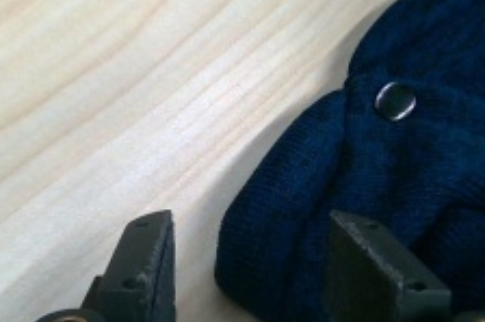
width (the metal snap) (cm): 1.2
depth of the metal snap (cm): 14.7
